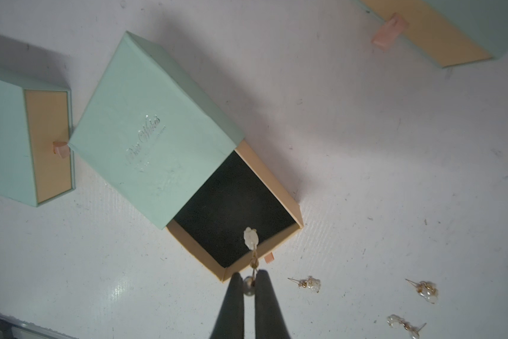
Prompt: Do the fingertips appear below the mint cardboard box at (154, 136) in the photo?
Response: yes

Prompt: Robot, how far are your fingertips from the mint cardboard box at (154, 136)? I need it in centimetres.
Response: 9.7

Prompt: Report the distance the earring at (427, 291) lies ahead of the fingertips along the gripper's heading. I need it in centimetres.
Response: 5.2

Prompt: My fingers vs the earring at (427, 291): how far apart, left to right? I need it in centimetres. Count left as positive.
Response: -17.3

